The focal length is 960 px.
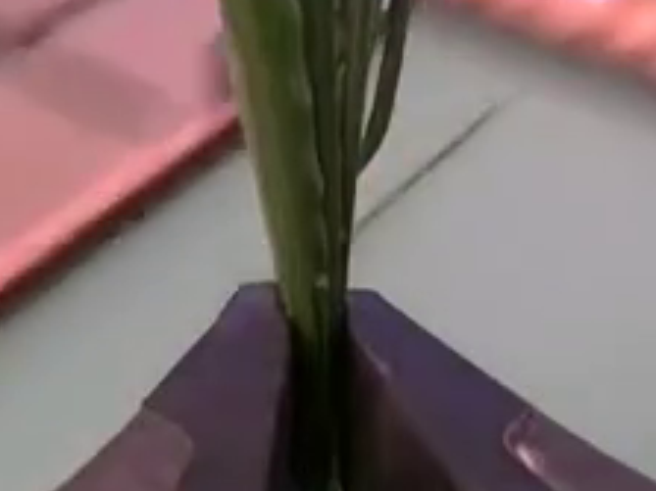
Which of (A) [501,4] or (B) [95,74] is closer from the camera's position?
(A) [501,4]

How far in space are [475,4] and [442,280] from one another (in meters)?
0.32

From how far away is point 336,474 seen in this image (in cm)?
10.1

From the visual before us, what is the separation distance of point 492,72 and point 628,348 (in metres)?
0.28

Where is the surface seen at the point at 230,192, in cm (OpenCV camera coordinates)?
(-6.7, -3.6, 64.5)

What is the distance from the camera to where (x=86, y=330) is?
0.55 metres

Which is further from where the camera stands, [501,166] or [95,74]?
[95,74]

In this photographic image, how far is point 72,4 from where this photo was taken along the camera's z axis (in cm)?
239.7

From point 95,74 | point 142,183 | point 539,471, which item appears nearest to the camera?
point 539,471

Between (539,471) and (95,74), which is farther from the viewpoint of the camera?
(95,74)

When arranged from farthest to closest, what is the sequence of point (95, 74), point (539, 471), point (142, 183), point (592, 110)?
1. point (95, 74)
2. point (592, 110)
3. point (142, 183)
4. point (539, 471)

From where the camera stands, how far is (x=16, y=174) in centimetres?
189.6

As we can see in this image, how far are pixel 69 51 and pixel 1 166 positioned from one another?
0.45 metres

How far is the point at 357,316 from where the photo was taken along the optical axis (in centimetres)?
9.7

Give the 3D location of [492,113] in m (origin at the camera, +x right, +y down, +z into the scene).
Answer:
(0.122, -0.101, 0.729)

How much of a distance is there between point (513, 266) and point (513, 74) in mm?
212

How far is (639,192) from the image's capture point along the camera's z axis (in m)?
0.67

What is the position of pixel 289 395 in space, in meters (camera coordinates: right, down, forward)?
(-0.004, 0.013, 0.084)

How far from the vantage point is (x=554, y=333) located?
57.6 centimetres

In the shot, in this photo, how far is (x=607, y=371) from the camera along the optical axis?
559 mm

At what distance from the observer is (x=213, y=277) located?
1.926 ft

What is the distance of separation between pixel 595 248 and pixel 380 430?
57.2 centimetres
